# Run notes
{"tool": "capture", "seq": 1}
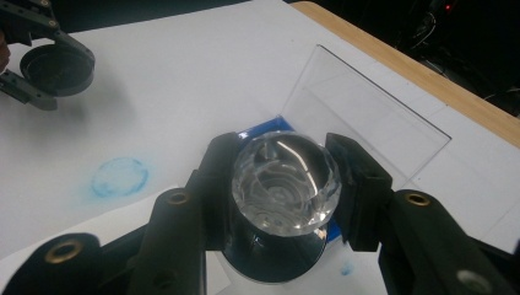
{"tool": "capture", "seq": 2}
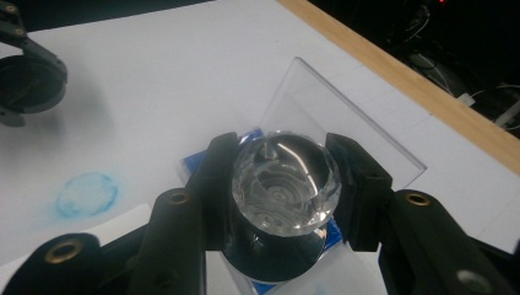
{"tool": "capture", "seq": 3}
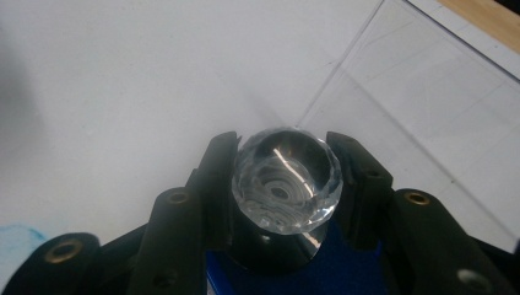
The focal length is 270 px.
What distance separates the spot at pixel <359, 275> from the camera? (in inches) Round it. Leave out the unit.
5
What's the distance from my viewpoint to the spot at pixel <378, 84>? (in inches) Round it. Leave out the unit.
8
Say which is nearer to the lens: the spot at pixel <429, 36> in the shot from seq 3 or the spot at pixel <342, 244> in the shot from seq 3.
spot at pixel <342, 244> in the shot from seq 3
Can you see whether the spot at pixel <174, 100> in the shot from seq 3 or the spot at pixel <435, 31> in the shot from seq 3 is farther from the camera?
spot at pixel <435, 31> in the shot from seq 3
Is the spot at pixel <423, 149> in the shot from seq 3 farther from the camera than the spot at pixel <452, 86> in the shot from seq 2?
No
